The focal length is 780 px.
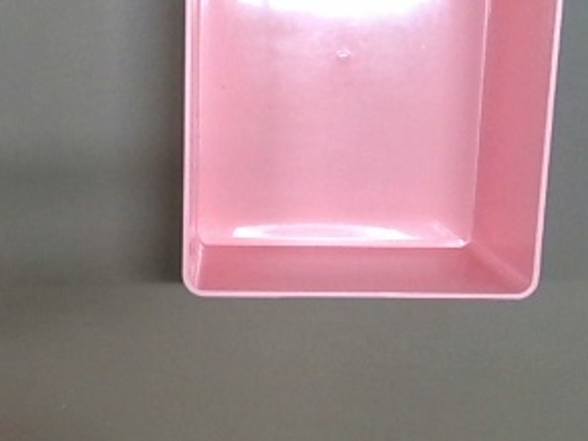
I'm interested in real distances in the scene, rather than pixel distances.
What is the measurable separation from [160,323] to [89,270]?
7.2 cm

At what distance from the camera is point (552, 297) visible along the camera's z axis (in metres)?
0.672

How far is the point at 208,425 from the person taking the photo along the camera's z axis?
66.2 centimetres

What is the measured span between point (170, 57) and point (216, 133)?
69 millimetres

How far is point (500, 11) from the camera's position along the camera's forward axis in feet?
1.950

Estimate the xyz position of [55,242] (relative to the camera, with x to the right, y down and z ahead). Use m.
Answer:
(-0.193, 0.018, 0.610)

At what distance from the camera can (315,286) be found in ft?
1.815

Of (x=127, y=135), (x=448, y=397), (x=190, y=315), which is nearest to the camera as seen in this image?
(x=127, y=135)

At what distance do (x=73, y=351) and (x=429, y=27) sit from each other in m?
0.384

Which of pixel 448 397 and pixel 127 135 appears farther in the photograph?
pixel 448 397

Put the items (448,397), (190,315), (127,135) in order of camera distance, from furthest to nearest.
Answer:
(448,397) → (190,315) → (127,135)

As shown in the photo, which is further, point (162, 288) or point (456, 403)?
point (456, 403)

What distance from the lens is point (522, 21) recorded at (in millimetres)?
566

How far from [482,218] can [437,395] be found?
0.158m

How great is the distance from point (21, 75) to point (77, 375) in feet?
0.824

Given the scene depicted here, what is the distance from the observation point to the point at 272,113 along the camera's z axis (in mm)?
610

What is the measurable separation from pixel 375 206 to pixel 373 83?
0.097m

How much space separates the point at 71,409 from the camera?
2.112ft

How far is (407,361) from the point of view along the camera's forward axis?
0.670 m

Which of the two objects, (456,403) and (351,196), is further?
(456,403)

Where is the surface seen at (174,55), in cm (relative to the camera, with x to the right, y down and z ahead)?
(-9.3, -12.7, 58.9)

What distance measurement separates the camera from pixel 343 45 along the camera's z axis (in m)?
0.604

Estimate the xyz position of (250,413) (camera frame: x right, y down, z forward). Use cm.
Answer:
(-3.8, 16.2, 66.4)
